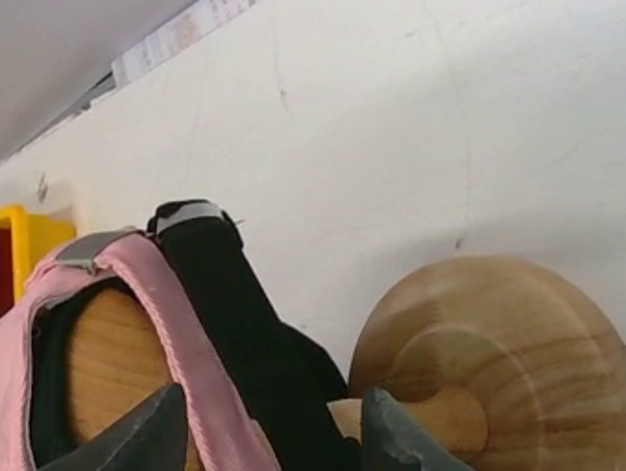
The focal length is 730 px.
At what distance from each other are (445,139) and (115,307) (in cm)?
23.2

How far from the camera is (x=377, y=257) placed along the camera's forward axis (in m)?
0.408

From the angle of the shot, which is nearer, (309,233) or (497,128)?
(497,128)

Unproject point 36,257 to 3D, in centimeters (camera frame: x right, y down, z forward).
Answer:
(-24.9, 2.0, 64.9)

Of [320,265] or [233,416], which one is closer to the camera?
[233,416]

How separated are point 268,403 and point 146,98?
47.1cm

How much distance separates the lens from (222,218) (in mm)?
198

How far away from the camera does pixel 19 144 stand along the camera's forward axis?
851mm

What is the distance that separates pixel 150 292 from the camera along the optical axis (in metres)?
0.183

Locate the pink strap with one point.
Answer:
[196,403]

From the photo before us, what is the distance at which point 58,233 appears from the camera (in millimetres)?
676

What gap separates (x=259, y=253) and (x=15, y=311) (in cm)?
28.9

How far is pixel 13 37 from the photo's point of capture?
0.605 m

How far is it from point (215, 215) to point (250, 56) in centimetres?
31.9

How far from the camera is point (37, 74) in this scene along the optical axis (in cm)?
67.3

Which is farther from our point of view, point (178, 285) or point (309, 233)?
point (309, 233)

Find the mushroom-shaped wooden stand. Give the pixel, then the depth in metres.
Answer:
(510, 381), 0.318 metres

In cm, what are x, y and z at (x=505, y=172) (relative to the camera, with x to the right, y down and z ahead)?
(9.1, -2.9, 35.1)

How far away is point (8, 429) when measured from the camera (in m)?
0.181
